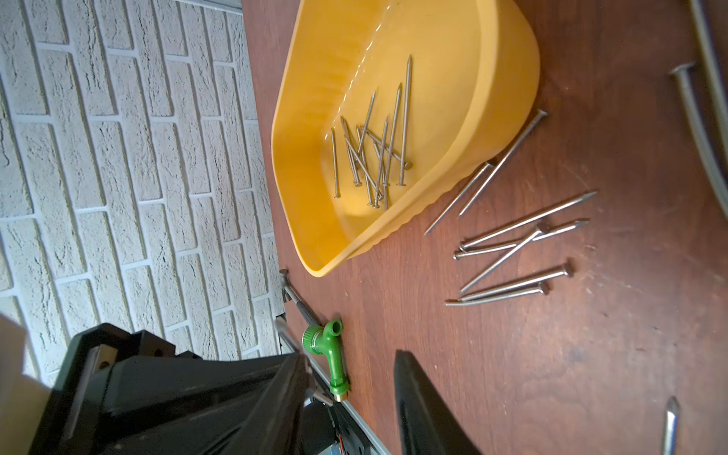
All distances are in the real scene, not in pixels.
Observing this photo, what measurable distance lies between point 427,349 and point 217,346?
59.7 centimetres

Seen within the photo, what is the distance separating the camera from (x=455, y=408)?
0.20m

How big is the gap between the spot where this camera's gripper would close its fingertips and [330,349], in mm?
282

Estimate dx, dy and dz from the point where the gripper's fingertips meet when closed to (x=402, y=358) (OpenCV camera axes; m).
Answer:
(0.018, -0.006, -0.005)

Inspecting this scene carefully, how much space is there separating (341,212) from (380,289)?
0.300 ft

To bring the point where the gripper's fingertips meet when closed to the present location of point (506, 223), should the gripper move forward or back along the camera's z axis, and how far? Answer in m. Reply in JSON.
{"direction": "forward", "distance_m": 0.051}

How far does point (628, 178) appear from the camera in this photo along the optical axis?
0.10m

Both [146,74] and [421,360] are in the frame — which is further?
[146,74]

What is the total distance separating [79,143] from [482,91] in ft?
2.23

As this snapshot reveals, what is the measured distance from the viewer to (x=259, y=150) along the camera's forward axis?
650mm

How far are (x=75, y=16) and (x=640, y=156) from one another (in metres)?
0.78

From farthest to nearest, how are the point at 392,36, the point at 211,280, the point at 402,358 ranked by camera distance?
the point at 211,280 > the point at 392,36 > the point at 402,358

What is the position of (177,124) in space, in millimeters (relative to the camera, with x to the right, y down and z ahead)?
(-379, -201, 556)

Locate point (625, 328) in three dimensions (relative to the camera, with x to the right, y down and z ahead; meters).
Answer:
(0.121, 0.043, 0.112)

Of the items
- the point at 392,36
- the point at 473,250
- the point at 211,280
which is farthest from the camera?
the point at 211,280

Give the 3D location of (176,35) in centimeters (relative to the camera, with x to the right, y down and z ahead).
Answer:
(-37.3, -37.4, 54.3)

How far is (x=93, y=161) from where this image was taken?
0.49 metres

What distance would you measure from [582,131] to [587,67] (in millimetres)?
25

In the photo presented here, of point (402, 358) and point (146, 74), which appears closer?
point (402, 358)

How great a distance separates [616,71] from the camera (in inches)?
4.03

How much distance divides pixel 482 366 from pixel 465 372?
0.73 inches

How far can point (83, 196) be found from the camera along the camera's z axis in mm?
482

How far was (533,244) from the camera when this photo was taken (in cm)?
13.7

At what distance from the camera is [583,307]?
0.405 feet

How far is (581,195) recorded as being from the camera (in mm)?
117

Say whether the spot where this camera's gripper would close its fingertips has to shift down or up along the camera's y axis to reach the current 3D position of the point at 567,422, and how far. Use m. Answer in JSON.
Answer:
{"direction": "down", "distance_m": 0.050}

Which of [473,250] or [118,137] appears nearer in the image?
[473,250]
